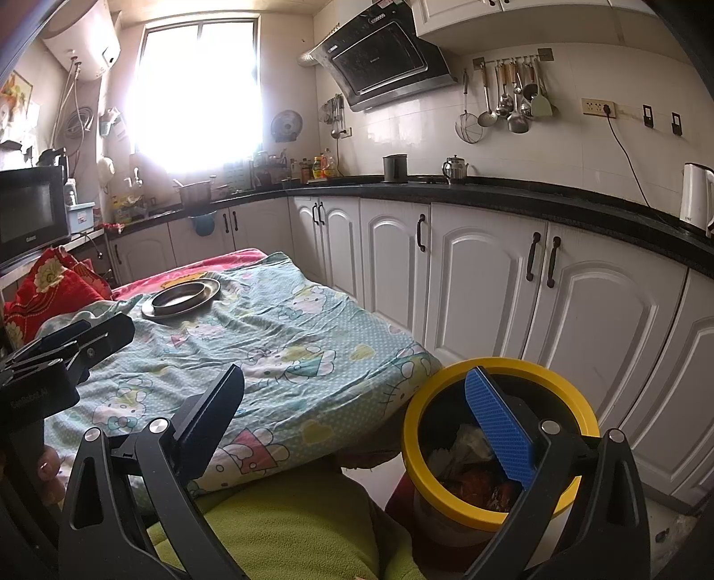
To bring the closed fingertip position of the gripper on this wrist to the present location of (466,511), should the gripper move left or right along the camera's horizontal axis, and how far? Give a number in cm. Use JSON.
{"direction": "right", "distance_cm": 10.4}

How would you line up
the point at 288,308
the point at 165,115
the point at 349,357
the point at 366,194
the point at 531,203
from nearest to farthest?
the point at 349,357
the point at 288,308
the point at 531,203
the point at 366,194
the point at 165,115

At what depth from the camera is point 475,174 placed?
1.193 metres

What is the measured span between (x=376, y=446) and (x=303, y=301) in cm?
29.3

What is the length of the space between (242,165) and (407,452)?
233.6 centimetres

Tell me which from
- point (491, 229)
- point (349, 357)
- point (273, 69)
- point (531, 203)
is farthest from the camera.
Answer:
point (273, 69)

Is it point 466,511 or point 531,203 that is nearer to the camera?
point 466,511

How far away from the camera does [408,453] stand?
0.843 feet

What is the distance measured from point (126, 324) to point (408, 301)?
100.2cm

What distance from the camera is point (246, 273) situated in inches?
25.57

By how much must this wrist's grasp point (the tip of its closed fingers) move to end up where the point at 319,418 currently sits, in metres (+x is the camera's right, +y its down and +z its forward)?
(-0.038, 0.092, 0.130)

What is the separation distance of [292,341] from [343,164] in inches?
80.94

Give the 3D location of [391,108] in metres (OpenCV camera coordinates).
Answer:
(0.237, -1.199, 1.477)

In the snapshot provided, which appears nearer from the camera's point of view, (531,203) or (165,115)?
(531,203)

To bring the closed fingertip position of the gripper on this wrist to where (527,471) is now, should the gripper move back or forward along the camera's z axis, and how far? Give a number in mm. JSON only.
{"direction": "back", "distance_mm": 75}

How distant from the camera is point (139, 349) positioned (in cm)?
36.2

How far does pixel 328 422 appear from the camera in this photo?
0.259 metres

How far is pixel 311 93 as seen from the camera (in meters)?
2.055

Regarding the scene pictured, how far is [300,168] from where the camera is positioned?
2.172 meters

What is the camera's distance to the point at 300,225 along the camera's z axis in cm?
173.3

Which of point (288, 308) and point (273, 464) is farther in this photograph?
point (288, 308)

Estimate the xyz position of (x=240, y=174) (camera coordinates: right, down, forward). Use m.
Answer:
(-0.947, -0.984, 1.981)

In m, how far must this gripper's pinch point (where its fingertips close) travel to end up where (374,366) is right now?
0.210

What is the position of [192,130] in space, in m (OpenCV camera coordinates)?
(-1.321, -1.324, 1.645)

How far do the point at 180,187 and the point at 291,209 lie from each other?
805 mm

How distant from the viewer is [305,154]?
220.3 centimetres

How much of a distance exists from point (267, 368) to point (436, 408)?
246mm
